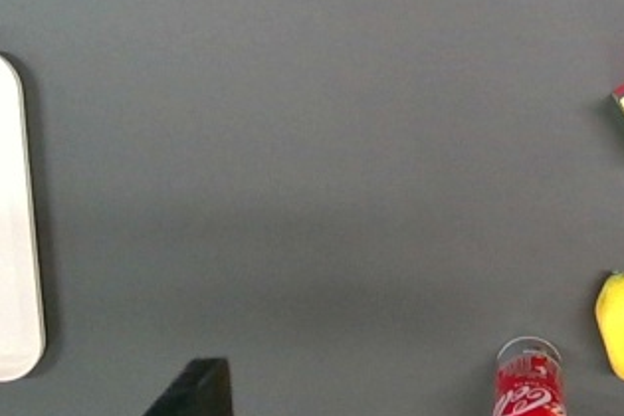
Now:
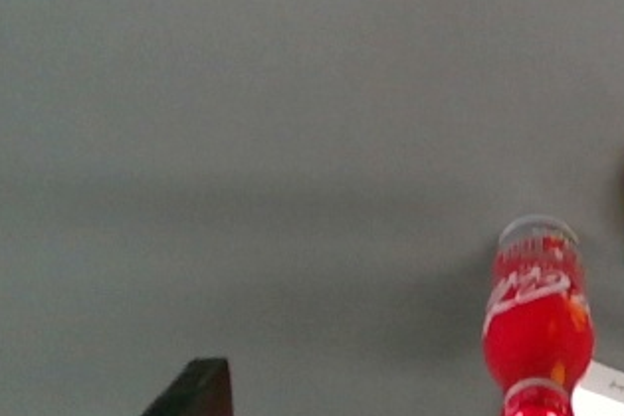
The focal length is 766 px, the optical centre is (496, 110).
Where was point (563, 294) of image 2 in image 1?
[546, 407]
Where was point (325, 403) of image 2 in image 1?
out of view
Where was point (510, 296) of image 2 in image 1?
[508, 409]
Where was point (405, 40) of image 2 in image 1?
[422, 209]
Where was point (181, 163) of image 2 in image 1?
[255, 306]
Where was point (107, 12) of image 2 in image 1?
[198, 196]
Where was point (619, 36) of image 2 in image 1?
[581, 201]
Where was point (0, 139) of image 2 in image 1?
[116, 293]
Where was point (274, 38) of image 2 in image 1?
[324, 211]
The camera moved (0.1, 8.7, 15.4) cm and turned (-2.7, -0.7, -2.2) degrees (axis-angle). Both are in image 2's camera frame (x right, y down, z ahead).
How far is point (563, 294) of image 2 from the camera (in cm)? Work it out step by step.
Match in image 1: (546, 407)
Lens distortion: small
Corrected for the turn = (546, 407) rotated by (2.7, 0.7, 2.2) degrees = (544, 368)
Disparity in y = 368 − 294 = 74 px
Pixels from centre = 368 − 110 = 258 px
Depth = (focal length × move down − pixels from centre × move ahead) / disparity = (766 × 8.7 − 258 × 15.4) / 74 = (6664.2 − 3973.2) / 74 = 2691 / 74 = 36.4 cm
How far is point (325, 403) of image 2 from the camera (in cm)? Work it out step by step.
Match in image 1: out of view, so can't triangulate
Depth by eye ≈ 47.7 cm
